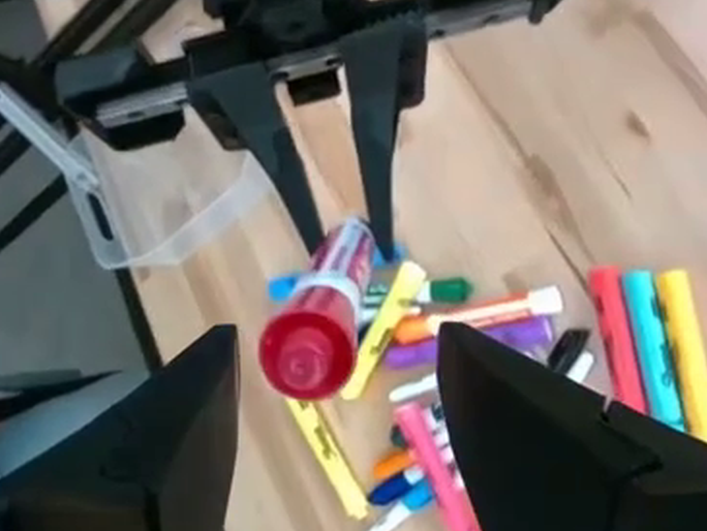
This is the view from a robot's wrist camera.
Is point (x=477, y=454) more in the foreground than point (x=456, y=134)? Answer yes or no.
yes
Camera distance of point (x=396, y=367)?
I'd estimate 48.2 cm.
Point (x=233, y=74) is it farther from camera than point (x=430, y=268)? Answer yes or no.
no
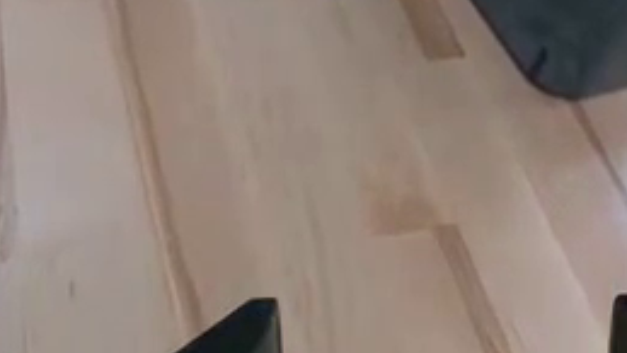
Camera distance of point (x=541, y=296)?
I'd estimate 32.7 cm.
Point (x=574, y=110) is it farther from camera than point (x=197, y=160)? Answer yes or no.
yes
